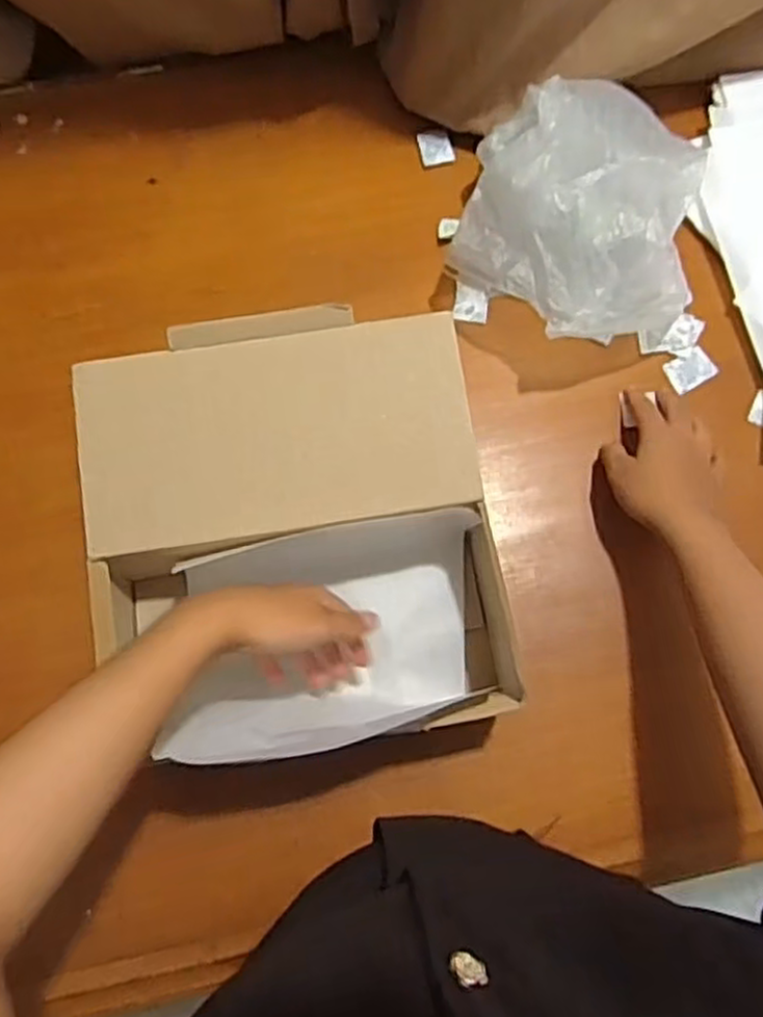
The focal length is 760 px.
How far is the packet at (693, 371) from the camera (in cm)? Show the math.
Edge pixels: (669, 383), (709, 358)
Actual size ≈ 4.1 cm
Size in pixels = sqrt((709 - 669)^2 + (383 - 358)^2) = 47 px
Depth = focal length * actual size / size in pixels = 760 * 4.1 / 47 = 66.3 cm
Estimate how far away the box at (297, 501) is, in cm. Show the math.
Edge pixels: (250, 316), (329, 750)
Actual size ≈ 32.3 cm
Size in pixels = sqrt((329 - 250)^2 + (750 - 316)^2) = 441 px
Depth = focal length * actual size / size in pixels = 760 * 32.3 / 441 = 55.7 cm
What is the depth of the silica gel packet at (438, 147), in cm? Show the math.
Edge pixels: (431, 130), (439, 167)
Actual size ≈ 3.4 cm
Size in pixels = sqrt((439 - 431)^2 + (167 - 130)^2) = 38 px
Depth = focal length * actual size / size in pixels = 760 * 3.4 / 38 = 68.0 cm
